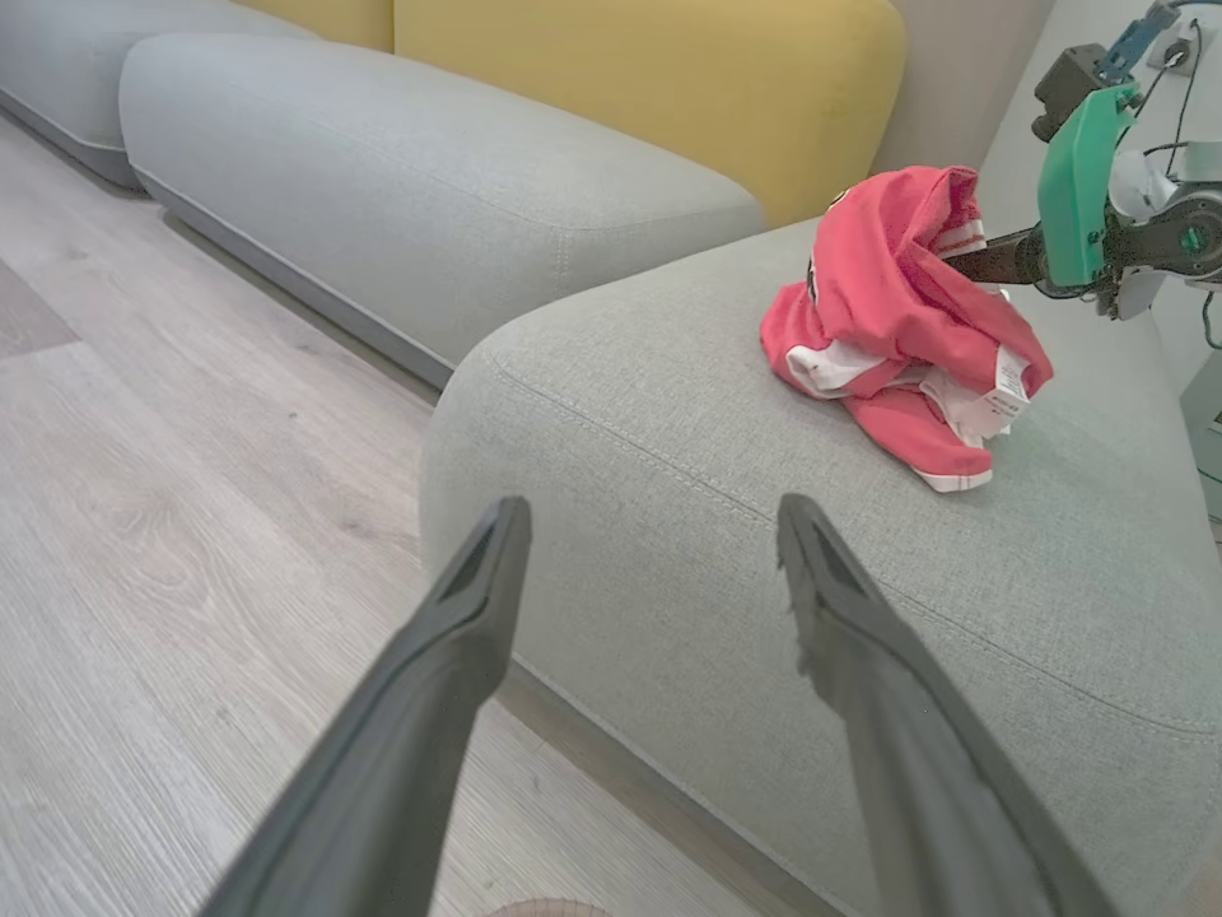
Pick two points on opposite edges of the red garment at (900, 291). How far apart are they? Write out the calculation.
Real span ≈ 17.0 cm
Edge pixels: (817, 231), (1038, 390)
Apparent span = √((1038 − 817)² + (390 − 231)²) = 272 px
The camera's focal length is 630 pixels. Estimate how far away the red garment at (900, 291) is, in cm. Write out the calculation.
Distance from the camera = focal length × real span / apparent span = 630 × 17.0 / 272 = 39.4 cm
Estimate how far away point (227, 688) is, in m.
0.528
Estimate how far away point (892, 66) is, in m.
1.078
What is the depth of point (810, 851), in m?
0.381
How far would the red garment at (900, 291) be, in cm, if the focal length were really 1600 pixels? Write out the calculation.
Distance from the camera = focal length × real span / apparent span = 1600 × 17.0 / 272 = 100.0 cm
